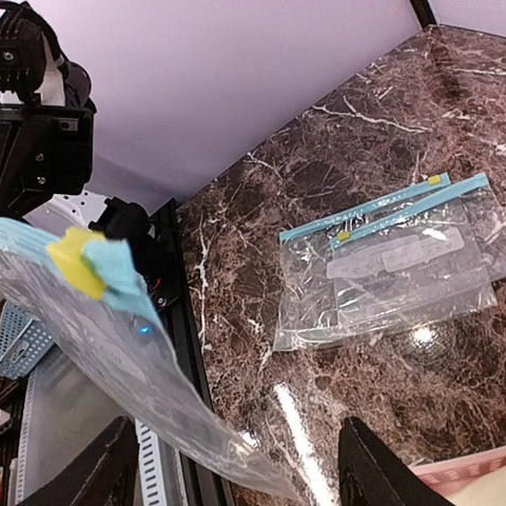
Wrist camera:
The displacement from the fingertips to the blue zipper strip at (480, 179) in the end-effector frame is 26.2 centimeters to the right, 2.0 centimeters up and 26.8 centimeters forward.
